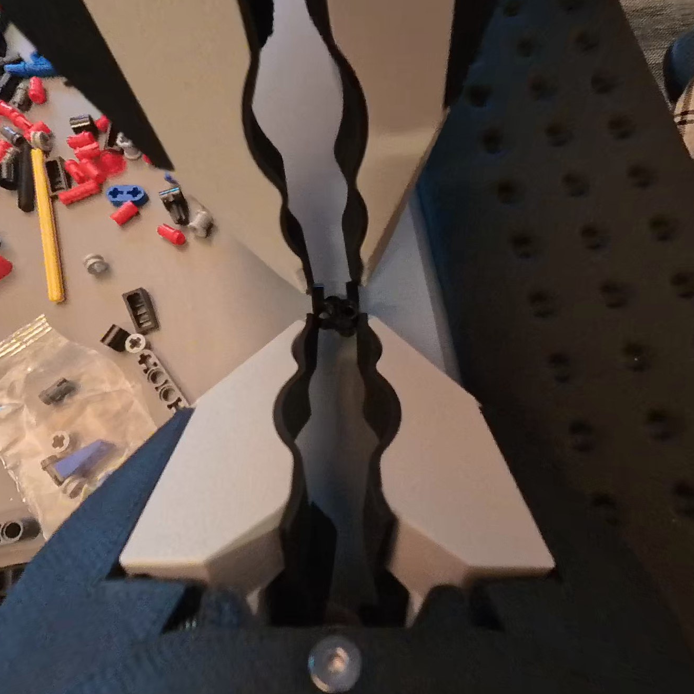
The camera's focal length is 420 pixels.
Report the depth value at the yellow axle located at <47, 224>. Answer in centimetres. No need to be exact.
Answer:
17
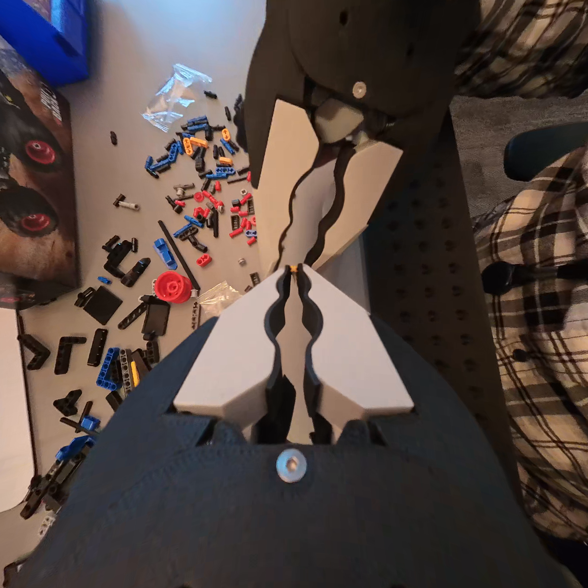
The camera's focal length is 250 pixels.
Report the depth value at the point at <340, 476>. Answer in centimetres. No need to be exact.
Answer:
5
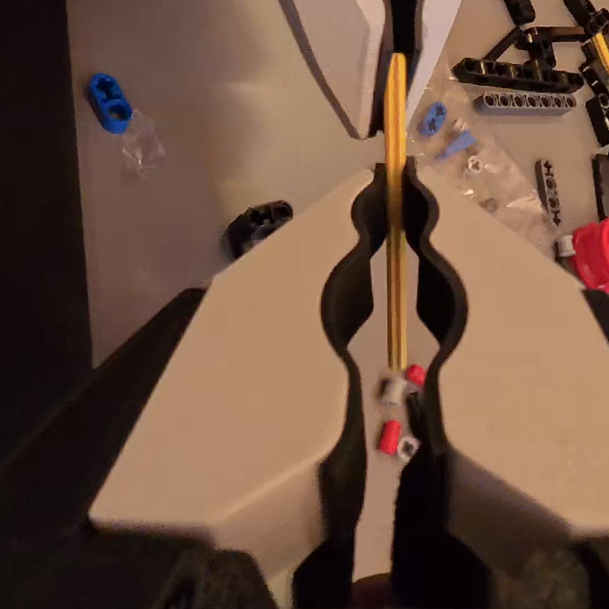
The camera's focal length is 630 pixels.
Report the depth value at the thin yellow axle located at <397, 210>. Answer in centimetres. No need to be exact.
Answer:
13
